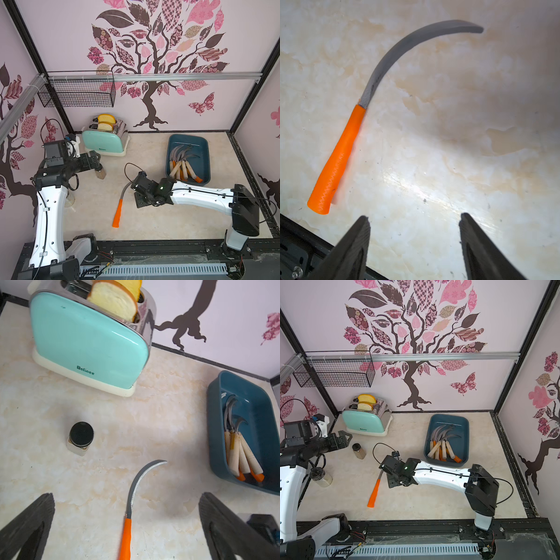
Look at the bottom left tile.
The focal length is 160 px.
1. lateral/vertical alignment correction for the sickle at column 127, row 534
right: 5 millimetres, then down: 275 millimetres
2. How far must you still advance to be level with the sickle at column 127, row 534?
126 millimetres
